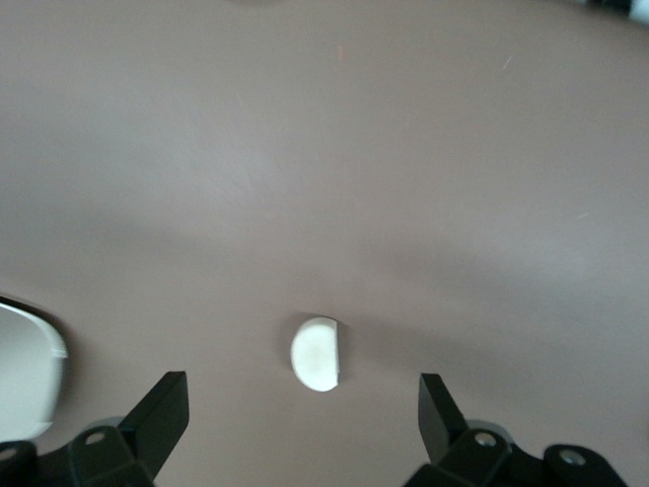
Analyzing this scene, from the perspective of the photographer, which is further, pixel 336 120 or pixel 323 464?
pixel 323 464

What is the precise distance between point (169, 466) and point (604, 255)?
1.557 feet

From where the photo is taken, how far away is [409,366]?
1.248 ft

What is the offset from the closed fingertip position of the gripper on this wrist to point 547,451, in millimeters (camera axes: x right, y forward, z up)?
(67, -64, 10)

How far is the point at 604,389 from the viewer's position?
37.6 cm

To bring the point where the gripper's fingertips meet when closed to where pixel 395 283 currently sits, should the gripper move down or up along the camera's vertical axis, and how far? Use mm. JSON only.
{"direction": "up", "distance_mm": 28}

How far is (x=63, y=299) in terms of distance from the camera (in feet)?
1.26

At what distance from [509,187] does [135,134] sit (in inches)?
13.82

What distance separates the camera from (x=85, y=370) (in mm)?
393

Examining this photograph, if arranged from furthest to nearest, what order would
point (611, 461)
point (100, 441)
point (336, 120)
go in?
point (611, 461) > point (336, 120) > point (100, 441)

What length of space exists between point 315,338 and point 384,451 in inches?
5.58

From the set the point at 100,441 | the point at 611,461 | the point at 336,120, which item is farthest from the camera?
the point at 611,461

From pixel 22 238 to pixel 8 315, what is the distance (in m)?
0.07

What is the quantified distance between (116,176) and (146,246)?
2.83 inches

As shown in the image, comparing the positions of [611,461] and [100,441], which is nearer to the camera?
[100,441]

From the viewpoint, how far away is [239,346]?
38.4cm

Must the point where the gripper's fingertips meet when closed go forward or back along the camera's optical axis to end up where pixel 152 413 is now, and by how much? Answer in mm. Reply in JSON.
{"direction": "back", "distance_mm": 44}

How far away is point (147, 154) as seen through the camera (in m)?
0.37

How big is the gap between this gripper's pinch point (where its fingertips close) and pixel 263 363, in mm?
233

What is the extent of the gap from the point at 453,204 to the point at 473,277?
71mm

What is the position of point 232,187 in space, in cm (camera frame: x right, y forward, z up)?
(-8.9, 36.8, 5.7)

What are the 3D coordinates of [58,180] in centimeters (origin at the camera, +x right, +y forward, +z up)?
(-25.8, 37.3, 6.5)

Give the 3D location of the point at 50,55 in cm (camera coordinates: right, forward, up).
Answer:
(-25.7, 36.1, 17.8)

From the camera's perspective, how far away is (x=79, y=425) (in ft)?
1.31

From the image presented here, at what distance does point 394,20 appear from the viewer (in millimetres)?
347

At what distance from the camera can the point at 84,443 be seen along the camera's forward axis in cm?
10.2
